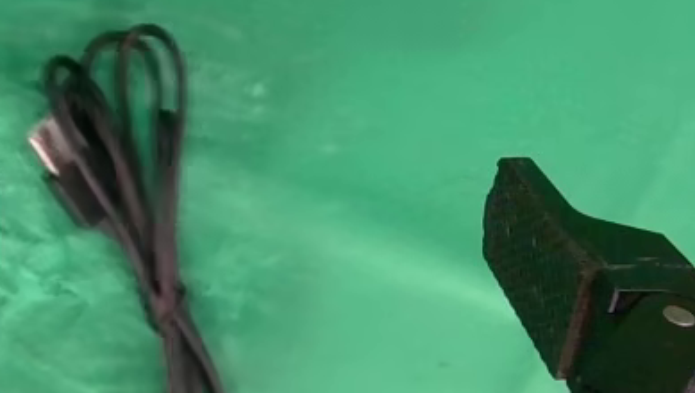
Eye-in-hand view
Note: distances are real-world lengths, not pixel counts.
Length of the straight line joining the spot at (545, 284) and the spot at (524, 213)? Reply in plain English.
Estimated: 1.4 cm.
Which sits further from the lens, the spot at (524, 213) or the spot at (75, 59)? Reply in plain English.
The spot at (75, 59).
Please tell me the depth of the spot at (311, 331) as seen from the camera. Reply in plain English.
The spot at (311, 331) sits about 25.7 cm away.
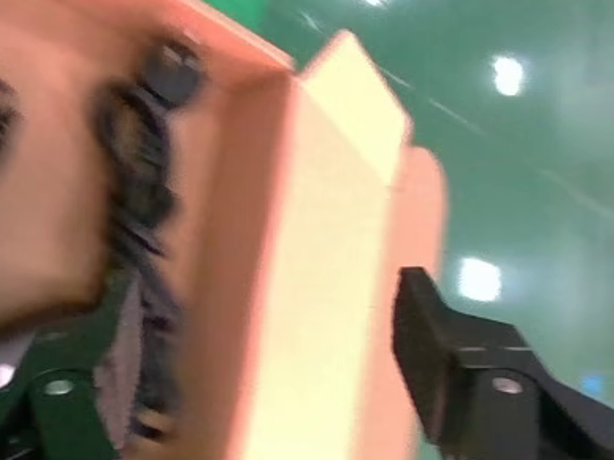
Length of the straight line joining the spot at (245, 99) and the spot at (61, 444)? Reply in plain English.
Estimated: 31.6 cm.
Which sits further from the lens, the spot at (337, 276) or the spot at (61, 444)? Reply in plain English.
The spot at (337, 276).
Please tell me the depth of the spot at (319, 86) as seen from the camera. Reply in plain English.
The spot at (319, 86) sits about 45.4 cm away.
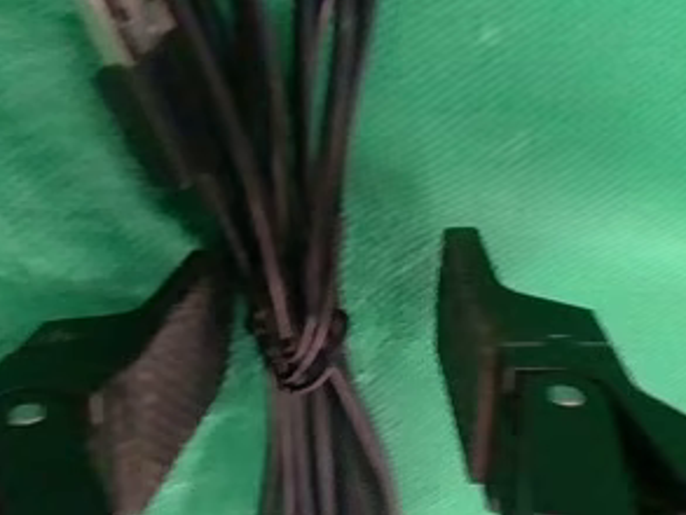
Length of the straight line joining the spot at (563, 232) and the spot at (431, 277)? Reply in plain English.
Estimated: 2.6 cm.
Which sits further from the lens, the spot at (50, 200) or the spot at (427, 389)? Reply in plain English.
The spot at (427, 389).
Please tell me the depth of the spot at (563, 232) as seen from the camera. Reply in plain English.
The spot at (563, 232) sits about 18.3 cm away.
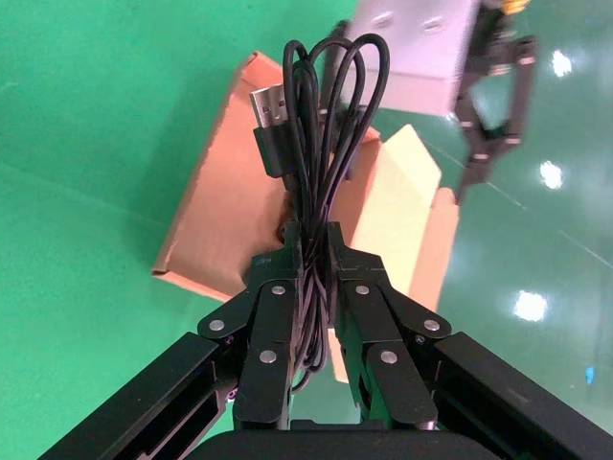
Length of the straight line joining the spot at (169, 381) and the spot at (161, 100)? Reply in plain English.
Estimated: 38.2 cm.
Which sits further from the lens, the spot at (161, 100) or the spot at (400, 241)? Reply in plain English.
The spot at (400, 241).
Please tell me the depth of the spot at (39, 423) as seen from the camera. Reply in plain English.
The spot at (39, 423) sits about 34.2 cm away.
